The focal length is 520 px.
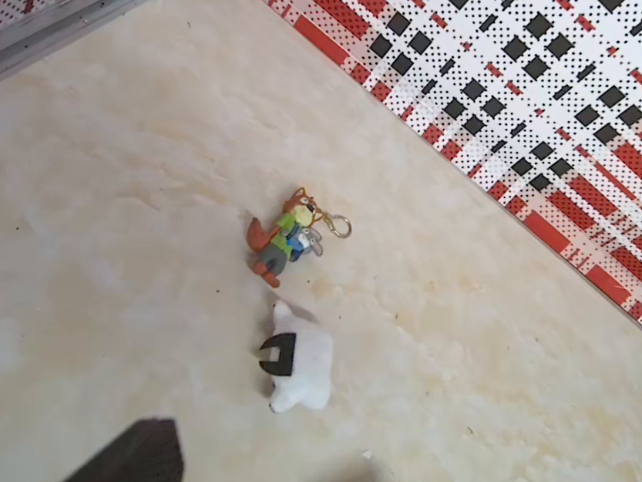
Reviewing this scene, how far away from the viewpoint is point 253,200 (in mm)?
419

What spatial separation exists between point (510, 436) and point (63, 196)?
1.236 feet

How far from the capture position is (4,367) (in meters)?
0.30

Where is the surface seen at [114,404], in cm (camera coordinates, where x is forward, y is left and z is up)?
(31.5, 10.4, -7.7)

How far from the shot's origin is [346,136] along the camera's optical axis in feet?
1.68

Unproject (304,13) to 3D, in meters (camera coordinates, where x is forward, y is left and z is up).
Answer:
(0.568, 0.017, 0.241)

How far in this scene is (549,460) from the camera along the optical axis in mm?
456

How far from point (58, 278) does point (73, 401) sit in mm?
65

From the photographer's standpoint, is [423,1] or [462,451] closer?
[462,451]

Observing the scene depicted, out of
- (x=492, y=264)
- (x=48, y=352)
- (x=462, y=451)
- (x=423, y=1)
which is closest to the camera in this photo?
(x=48, y=352)

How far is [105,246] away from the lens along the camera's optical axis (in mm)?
349

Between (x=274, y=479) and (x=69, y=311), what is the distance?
0.479ft

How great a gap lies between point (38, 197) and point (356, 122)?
0.29m

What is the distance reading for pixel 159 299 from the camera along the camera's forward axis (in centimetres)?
35.1

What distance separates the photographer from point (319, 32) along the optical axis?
1.893 feet

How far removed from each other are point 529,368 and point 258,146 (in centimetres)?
32.0

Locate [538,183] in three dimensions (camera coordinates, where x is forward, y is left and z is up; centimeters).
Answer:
(61.1, -27.3, 6.6)

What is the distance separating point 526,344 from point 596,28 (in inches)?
12.00

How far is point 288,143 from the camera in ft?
1.53

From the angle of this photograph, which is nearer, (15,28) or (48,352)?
(48,352)

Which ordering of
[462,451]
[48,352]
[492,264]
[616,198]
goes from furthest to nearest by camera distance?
1. [616,198]
2. [492,264]
3. [462,451]
4. [48,352]

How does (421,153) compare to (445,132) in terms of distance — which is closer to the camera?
(421,153)

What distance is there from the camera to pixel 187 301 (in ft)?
1.18
